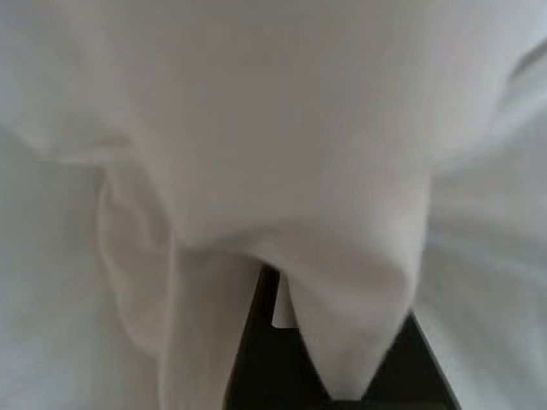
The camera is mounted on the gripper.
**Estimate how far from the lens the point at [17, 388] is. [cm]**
It's roughly 11.4 cm from the lens.

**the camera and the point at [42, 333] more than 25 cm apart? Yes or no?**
no

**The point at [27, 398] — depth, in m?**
About 0.116 m.

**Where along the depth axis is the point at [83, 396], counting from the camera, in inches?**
Its depth is about 5.0 in.

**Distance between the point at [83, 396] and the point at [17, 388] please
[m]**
~0.020 m

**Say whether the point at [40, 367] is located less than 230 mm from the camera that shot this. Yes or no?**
yes

